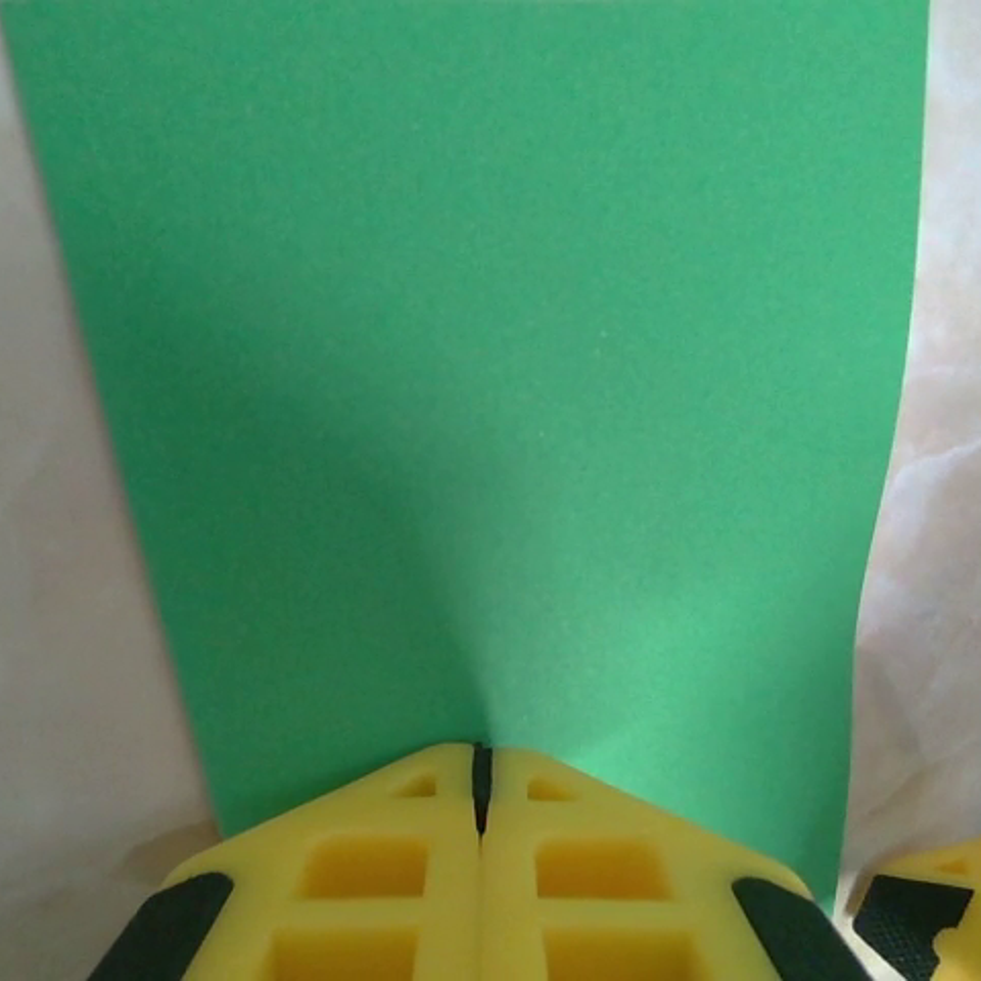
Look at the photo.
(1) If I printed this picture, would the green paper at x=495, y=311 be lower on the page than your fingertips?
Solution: No.
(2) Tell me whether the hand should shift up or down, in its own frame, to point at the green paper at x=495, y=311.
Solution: Move up.
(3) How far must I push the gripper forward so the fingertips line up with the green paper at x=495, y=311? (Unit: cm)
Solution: The green paper at x=495, y=311: 1.0 cm.
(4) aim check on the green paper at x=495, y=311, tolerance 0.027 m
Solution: No.
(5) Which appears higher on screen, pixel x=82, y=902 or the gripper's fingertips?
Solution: In the camera image, the gripper's fingertips appear higher than pixel x=82, y=902.
